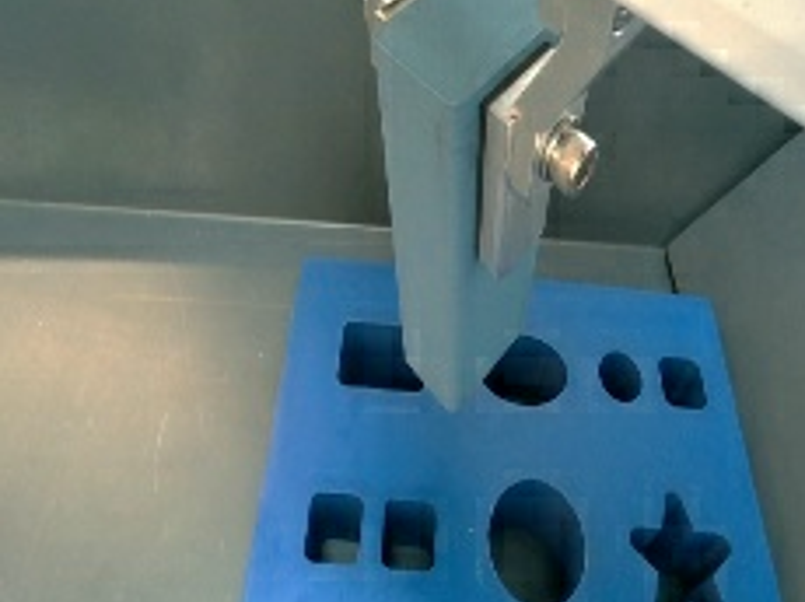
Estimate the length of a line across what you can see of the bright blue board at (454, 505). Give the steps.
Real size ≈ 22.7 cm
Opposite edges: (260, 505), (754, 505)
Apparent size = 754 − 260 = 494 px
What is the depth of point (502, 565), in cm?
28.3
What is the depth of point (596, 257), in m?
0.38
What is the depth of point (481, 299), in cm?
16.3
